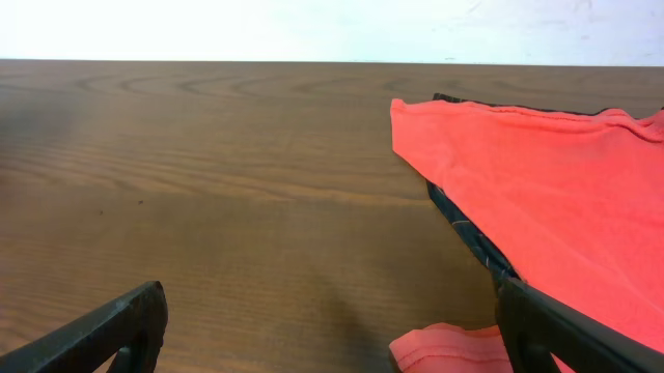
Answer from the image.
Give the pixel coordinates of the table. 209,124
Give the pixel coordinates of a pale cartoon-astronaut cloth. Not in this picture
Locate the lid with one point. No lid in view
